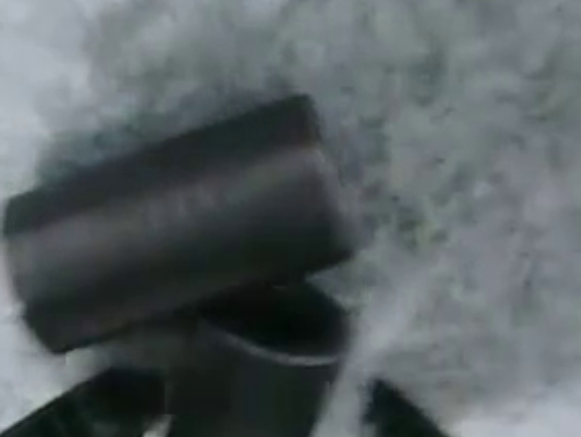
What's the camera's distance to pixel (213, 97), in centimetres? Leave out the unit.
10.7
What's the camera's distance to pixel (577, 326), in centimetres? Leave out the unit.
12.5
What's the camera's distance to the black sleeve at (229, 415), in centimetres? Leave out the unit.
11.4
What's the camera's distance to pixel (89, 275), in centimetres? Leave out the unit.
10.5
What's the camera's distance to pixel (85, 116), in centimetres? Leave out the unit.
10.7
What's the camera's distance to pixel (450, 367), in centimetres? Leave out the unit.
12.7
